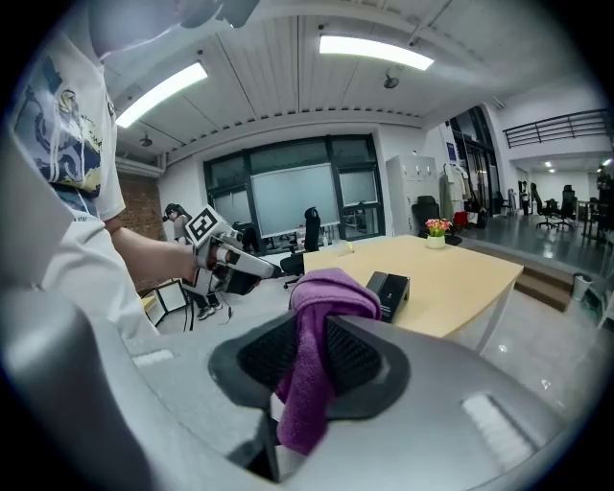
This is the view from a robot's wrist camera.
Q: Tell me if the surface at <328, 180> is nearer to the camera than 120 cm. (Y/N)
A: N.
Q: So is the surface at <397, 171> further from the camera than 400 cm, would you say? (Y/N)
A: N.
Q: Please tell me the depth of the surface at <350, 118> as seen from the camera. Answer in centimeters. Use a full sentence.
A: The z-distance from the camera to the surface at <350, 118> is 204 cm.
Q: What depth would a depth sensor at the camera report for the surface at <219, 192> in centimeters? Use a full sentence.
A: The surface at <219, 192> is at a depth of 246 cm.
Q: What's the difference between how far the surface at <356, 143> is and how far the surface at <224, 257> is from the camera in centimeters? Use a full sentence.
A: The additional distance from the camera to the surface at <356, 143>, beyond the surface at <224, 257>, is 233 cm.
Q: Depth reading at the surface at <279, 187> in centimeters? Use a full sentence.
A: From the viewpoint of this photo, the surface at <279, 187> is 257 cm away.
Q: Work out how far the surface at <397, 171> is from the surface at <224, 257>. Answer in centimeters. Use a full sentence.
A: The estimated distance from the surface at <224, 257> to the surface at <397, 171> is 262 cm.
